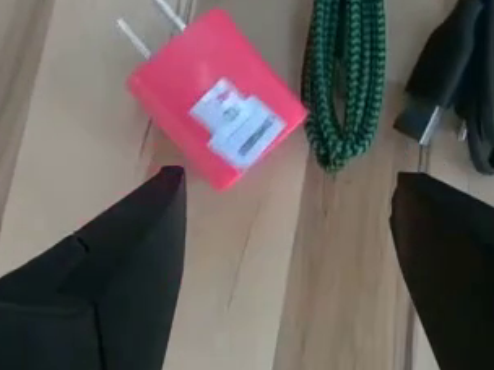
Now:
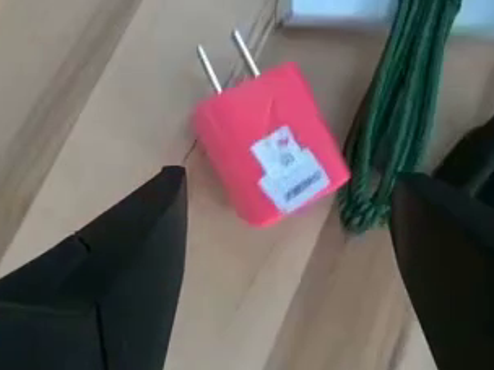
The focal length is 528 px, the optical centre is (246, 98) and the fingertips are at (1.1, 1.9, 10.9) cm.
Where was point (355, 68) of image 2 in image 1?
out of view
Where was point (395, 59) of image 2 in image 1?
out of view
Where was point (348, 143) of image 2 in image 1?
[303, 77]
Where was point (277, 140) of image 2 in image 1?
[216, 96]
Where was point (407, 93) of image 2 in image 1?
[352, 11]
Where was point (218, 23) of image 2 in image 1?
out of view
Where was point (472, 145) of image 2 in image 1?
[439, 42]
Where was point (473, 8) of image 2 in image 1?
out of view
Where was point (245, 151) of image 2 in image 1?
[186, 116]
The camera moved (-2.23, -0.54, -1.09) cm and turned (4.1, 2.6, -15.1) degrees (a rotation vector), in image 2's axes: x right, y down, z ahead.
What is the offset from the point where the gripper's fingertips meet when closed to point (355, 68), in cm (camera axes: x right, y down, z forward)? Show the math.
Same point in image 1: out of view, so can't triangulate
Depth by eye ≈ 18.5 cm
Right of the camera = (x - centre x) × depth / focal length = (355 - 246) × 18.5 / 528 = 3.8 cm
Down from the camera = (y - centre y) × depth / focal length = (68 - 98) × 18.5 / 528 = -1.1 cm
Offset = (right, down, depth) - fingertips = (3.8, -1.1, 18.5) - (1.1, 1.9, 10.9) = (2.7, -3.0, 7.6) cm
If I closed now, would that point be between the fingertips? no
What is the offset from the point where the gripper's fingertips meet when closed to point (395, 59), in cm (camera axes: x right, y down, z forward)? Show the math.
Same point in image 1: out of view, so can't triangulate
Depth by eye ≈ 16.5 cm
Right of the camera = (x - centre x) × depth / focal length = (395 - 246) × 16.5 / 528 = 4.7 cm
Down from the camera = (y - centre y) × depth / focal length = (59 - 98) × 16.5 / 528 = -1.2 cm
Offset = (right, down, depth) - fingertips = (4.7, -1.2, 16.5) - (1.1, 1.9, 10.9) = (3.6, -3.1, 5.6) cm
If I closed now, would that point be between the fingertips? no
